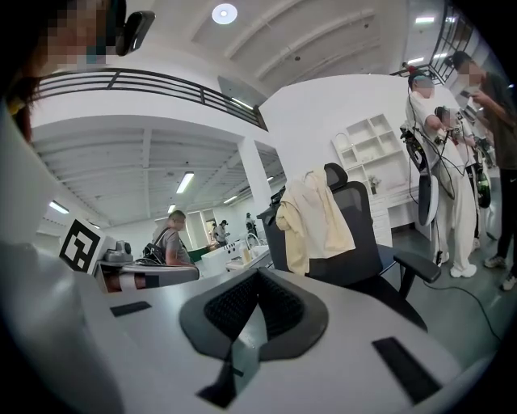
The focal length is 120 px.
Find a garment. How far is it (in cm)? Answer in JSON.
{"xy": [313, 217], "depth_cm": 61.4}
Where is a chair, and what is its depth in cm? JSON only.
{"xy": [364, 242], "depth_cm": 50.9}
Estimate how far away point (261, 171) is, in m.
1.98
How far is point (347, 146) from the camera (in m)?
1.55
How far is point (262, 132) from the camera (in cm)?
237.9
